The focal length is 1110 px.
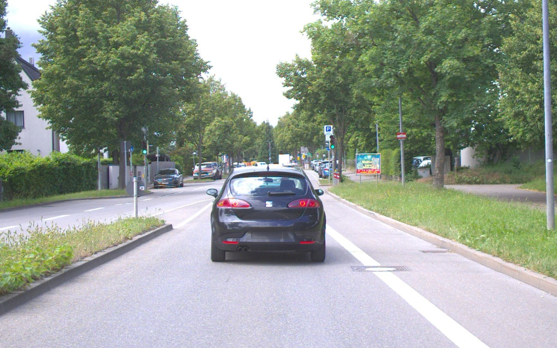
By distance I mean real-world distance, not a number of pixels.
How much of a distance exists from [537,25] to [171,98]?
929 inches

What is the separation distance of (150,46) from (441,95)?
63.4ft

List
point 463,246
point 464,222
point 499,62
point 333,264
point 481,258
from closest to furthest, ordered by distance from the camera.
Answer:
point 333,264, point 481,258, point 463,246, point 464,222, point 499,62

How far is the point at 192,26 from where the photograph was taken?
200ft

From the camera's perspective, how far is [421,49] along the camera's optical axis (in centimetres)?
4184

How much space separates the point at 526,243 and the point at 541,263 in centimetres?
278

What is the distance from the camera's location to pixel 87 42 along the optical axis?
62.0 meters

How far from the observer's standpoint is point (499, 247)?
1675 centimetres

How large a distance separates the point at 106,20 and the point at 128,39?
303 cm

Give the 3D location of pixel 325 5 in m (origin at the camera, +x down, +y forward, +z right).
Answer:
(-6.98, 46.11, 1.97)

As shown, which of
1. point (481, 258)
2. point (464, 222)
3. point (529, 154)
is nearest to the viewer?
point (481, 258)

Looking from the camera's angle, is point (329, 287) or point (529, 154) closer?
point (329, 287)

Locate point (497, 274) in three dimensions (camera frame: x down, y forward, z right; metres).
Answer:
(1.38, 15.28, 3.03)

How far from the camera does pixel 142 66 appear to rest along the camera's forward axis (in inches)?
2205

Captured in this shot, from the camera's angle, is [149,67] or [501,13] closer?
[501,13]

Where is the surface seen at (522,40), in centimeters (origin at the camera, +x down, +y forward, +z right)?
(-481, 4019, 885)

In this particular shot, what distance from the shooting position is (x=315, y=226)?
1555cm

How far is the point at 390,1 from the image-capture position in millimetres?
43876

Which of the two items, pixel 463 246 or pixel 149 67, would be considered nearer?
pixel 463 246

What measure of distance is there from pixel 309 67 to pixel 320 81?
2502 millimetres

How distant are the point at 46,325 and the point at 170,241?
10.9m

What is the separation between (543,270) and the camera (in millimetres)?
13999

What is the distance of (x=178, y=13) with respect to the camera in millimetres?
62381
